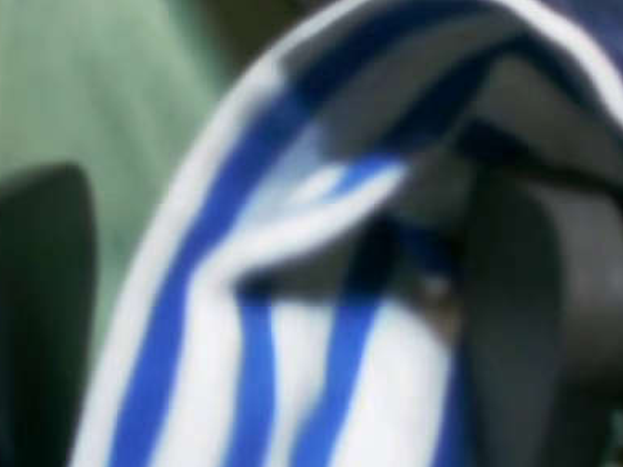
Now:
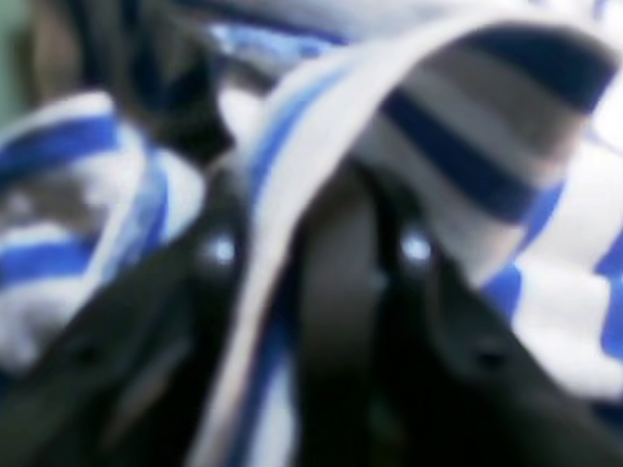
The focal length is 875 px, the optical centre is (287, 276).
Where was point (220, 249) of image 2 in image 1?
moved
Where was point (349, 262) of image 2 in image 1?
moved
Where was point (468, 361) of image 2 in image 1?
on the gripper
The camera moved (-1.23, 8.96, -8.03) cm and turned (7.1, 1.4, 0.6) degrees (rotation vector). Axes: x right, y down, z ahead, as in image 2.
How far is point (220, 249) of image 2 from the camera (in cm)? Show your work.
In image 1: it moved, so can't triangulate
Depth by eye ≈ 10.2 cm
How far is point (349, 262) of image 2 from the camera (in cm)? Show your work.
In image 1: it moved, so can't triangulate
Depth by eye ≈ 10.1 cm
